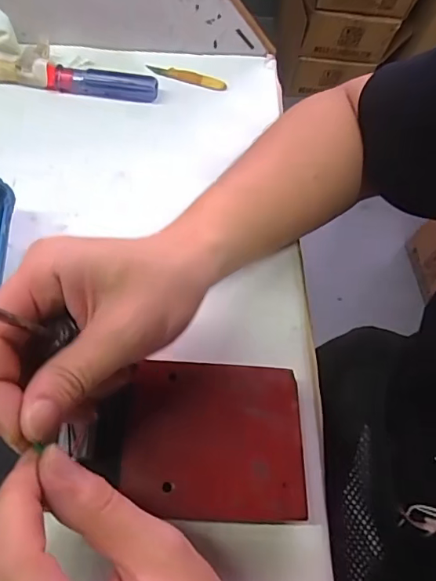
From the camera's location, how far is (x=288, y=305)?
0.357 meters

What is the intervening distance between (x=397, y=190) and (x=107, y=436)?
0.263 m

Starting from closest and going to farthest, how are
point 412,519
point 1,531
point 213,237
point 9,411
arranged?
point 1,531 < point 9,411 < point 213,237 < point 412,519

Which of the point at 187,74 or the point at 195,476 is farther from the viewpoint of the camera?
the point at 187,74

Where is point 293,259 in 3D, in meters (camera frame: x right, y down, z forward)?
(0.056, -0.025, 0.374)

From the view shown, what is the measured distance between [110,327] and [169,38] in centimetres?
36.9

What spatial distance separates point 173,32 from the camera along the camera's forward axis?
452 millimetres

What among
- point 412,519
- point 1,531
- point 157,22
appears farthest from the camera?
point 157,22

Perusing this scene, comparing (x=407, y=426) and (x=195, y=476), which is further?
(x=407, y=426)

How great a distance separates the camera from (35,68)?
0.407 metres

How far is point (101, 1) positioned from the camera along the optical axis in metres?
0.423

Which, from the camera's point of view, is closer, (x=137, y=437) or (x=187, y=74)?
(x=137, y=437)

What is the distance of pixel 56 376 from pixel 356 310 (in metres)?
1.202

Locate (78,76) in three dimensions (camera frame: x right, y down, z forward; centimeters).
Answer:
(-13.1, -20.0, 42.0)

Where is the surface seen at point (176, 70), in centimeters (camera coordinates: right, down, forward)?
(-4.3, -21.9, 45.7)

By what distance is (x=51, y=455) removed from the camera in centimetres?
19.0

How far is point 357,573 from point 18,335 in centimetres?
29.6

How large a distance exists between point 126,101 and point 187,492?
339mm

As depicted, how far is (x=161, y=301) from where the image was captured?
0.217 metres

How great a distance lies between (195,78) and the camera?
0.457m

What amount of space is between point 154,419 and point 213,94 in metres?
0.320

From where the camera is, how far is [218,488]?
0.890 feet

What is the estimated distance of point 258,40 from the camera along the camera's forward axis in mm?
467
